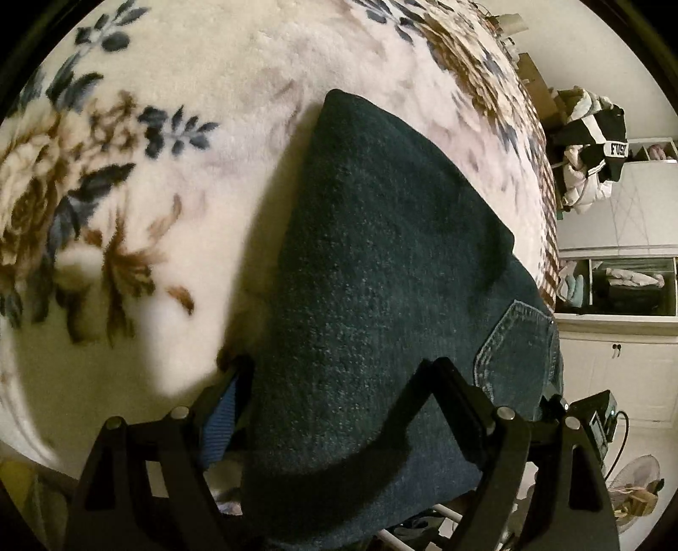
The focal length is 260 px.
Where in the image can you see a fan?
[636, 488]

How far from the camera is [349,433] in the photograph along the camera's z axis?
0.301 ft

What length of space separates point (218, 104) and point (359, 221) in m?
0.08

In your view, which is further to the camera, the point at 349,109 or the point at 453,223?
the point at 453,223

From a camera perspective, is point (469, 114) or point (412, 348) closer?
point (412, 348)

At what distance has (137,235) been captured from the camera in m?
0.07

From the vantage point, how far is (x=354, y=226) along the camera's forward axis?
0.10 metres

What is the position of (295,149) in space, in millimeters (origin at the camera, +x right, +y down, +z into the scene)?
(-19, -60, 101)

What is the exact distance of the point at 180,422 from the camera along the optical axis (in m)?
0.07

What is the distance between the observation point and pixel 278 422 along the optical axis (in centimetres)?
8.3

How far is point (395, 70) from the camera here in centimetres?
11.6

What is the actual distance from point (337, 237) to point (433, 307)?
0.07 meters

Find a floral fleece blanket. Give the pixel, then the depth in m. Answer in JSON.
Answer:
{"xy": [178, 178], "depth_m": 0.081}

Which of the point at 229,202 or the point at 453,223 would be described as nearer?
the point at 229,202

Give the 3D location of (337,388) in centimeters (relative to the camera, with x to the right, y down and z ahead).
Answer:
(0.0, 3.8, 9.1)

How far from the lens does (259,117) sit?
0.09 m

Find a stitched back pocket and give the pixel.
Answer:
[517, 343]

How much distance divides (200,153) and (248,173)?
0.90 inches

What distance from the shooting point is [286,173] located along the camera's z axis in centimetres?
10.1

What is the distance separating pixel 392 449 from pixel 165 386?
10.5cm
